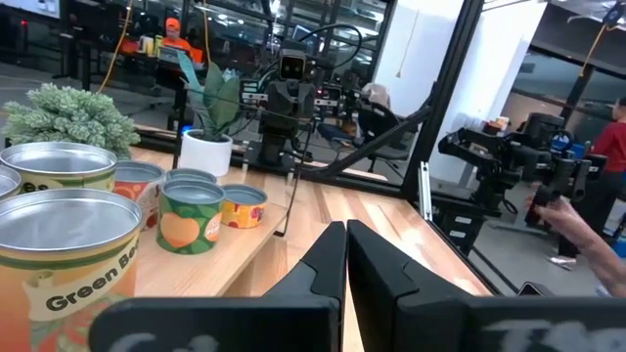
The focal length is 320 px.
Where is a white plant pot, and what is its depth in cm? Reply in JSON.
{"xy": [205, 155], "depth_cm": 62.1}
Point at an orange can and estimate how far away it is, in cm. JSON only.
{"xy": [68, 226], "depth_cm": 16.2}
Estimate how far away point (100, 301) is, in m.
0.159
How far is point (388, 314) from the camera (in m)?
0.064
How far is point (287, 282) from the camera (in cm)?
6.4
